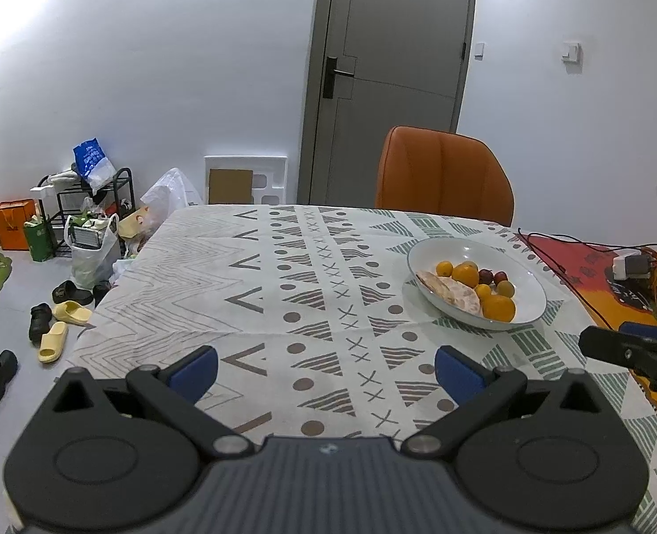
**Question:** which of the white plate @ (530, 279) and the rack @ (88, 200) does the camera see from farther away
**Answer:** The rack.

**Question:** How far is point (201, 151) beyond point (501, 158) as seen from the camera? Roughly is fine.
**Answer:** 1 ft.

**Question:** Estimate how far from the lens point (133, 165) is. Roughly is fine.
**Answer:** 5 ft.

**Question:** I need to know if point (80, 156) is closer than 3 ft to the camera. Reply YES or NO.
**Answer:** NO.

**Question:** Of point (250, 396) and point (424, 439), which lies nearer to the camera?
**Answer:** Point (424, 439).

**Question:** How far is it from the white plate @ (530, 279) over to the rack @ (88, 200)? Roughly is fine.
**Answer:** 7 ft.

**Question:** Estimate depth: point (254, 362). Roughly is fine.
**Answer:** 1 ft.

